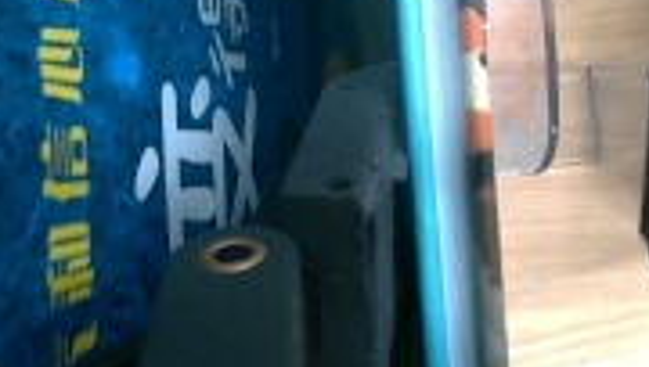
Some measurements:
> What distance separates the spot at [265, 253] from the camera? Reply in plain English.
The depth of the spot at [265, 253] is 7.4 cm.
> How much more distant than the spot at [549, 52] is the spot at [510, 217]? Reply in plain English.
The offset in depth of the spot at [510, 217] relative to the spot at [549, 52] is 13.4 cm.
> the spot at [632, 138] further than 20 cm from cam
Yes
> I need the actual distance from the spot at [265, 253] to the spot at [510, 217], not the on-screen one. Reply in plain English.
Measured in 3D, the distance from the spot at [265, 253] to the spot at [510, 217] is 29.8 cm.
